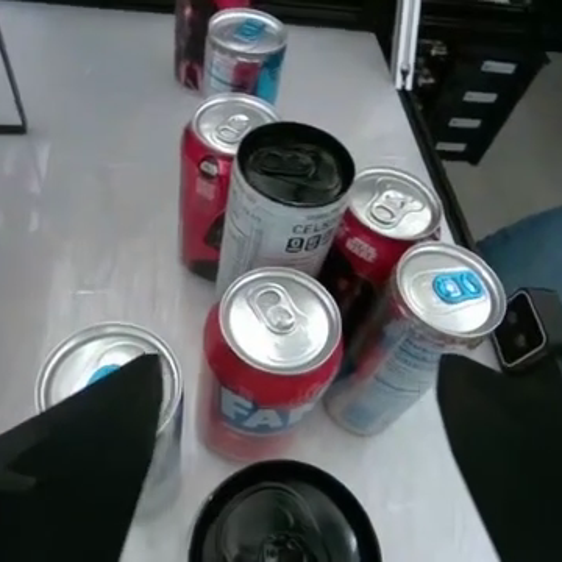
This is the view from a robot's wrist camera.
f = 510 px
Weighing the blue-topped can at (247, 33) against the black can at (281, 514), the one closer to the hand is the black can.
In the gripper's forward direction, the gap from the tips to the black-topped can at (292, 169) measures 13.8 cm.
The up/down offset of the black-topped can at (292, 169) from the tool axis, in the tool frame, is 2.7 cm up.
Ignoring sideways offset, the red can at (270, 328) is ahead of the fingertips along the gripper's pointing direction by 10.2 cm.
